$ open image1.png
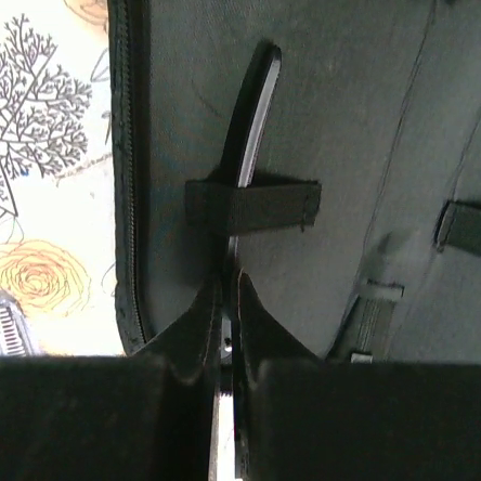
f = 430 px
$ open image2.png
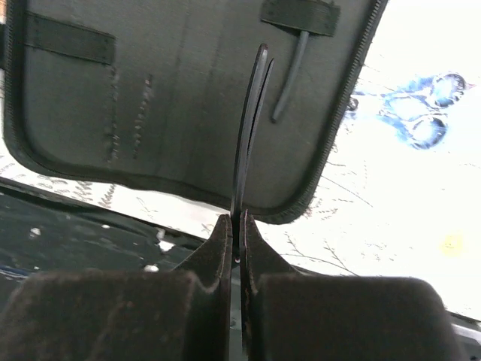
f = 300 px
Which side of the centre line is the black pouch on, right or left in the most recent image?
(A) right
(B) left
B
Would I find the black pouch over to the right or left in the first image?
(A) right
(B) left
A
